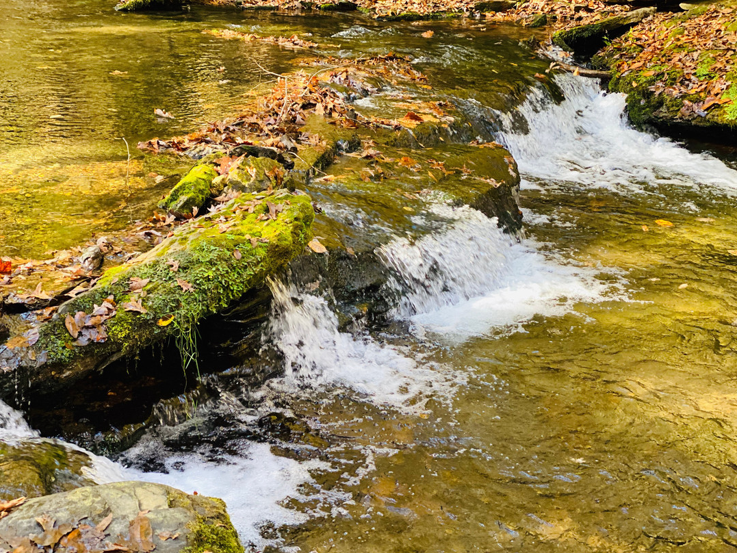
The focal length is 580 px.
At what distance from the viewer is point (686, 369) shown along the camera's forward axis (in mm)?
5334

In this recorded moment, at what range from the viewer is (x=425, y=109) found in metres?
9.61

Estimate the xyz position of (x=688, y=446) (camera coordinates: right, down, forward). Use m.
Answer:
(2.42, 1.28, 4.41)

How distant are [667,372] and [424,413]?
231 centimetres

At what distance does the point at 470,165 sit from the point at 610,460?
479 centimetres

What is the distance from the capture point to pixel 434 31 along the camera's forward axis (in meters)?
16.7

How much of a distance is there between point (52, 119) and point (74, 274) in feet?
15.9

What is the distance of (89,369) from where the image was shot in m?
3.92

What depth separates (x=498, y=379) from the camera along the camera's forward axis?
522 centimetres

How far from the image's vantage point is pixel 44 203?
5.92 metres

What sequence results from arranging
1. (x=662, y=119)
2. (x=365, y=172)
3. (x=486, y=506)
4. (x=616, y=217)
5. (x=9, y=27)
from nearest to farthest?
(x=486, y=506) < (x=365, y=172) < (x=616, y=217) < (x=662, y=119) < (x=9, y=27)

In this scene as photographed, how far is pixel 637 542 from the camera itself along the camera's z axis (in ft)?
11.9

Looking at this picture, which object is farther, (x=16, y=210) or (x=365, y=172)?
(x=365, y=172)

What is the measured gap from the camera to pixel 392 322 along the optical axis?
606cm

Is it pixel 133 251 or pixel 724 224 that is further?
pixel 724 224

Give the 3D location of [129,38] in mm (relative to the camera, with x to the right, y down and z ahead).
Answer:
(-5669, -5645, 13878)

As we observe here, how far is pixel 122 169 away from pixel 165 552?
5290mm

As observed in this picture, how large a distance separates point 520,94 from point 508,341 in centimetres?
730

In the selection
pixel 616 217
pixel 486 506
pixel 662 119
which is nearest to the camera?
pixel 486 506

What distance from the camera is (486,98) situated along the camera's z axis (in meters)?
10.8

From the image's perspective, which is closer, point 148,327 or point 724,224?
point 148,327

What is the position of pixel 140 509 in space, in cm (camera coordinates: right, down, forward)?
(-106, 108, 271)

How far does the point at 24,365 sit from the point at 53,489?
911 millimetres
